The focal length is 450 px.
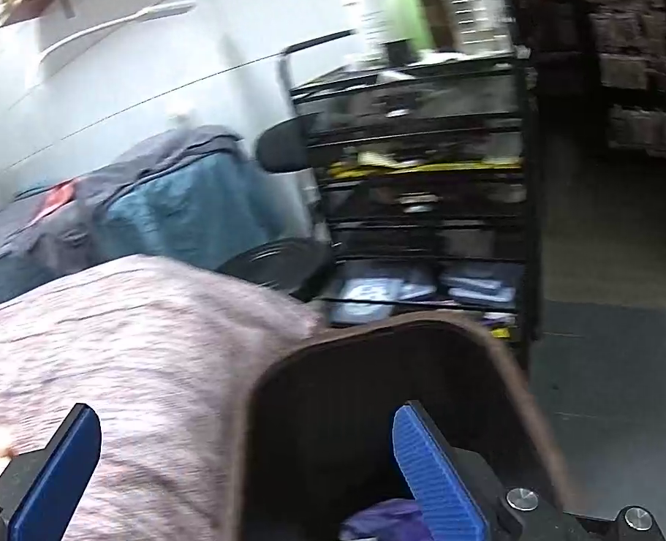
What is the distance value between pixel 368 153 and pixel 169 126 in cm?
105.0

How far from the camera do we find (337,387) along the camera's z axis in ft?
1.260

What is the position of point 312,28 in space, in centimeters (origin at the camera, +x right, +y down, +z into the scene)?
(-2.9, -62.6, 104.8)

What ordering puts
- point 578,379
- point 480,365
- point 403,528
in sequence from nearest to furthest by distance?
point 480,365, point 403,528, point 578,379

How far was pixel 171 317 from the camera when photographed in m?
0.359

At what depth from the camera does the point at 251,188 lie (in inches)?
48.88

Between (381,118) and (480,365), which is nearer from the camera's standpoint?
(480,365)

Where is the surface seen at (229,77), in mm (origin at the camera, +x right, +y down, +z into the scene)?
(-287, -579, 1235)

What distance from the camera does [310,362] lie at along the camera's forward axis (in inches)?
14.60

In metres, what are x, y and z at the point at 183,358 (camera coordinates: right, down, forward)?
(-0.110, 0.066, 0.319)

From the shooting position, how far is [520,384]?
0.286 metres

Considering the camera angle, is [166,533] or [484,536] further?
[166,533]

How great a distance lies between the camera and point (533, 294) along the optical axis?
67.8 cm

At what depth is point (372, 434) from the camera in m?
0.413

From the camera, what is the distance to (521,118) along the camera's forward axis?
538 mm

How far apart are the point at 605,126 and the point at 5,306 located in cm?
287.9

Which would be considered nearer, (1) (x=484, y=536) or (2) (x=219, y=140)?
(1) (x=484, y=536)

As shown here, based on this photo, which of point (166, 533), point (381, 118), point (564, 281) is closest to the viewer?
point (166, 533)

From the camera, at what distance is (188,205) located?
1026mm

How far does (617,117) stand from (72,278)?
2769mm

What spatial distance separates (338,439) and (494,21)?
549mm

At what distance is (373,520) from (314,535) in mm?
67

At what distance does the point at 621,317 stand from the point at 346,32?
1.146 m
